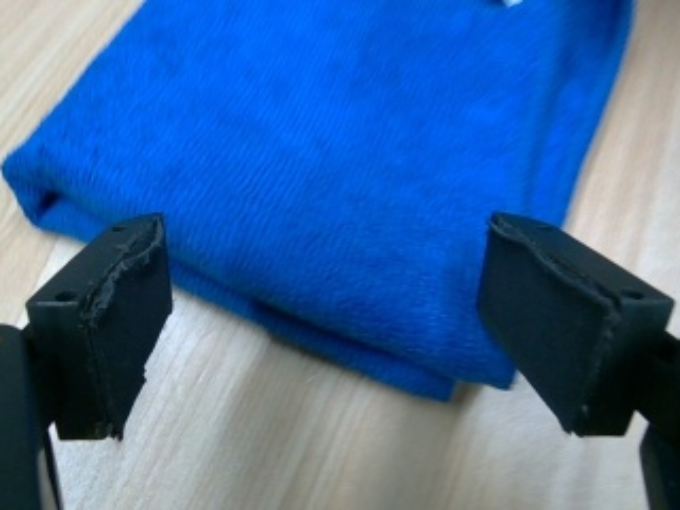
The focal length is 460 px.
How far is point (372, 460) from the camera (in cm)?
11.3
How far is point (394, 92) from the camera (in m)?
0.155
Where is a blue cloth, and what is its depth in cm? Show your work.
Location: (328, 128)
Endpoints: (100, 53), (563, 211)
Size in pixels = sqrt((563 - 100)^2 + (211 - 53)^2) = 489 px
Real size: about 15.9 cm
Distance from the camera = focal length * real size / size in pixels = 460 * 15.9 / 489 = 15.0 cm
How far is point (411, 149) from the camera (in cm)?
13.9
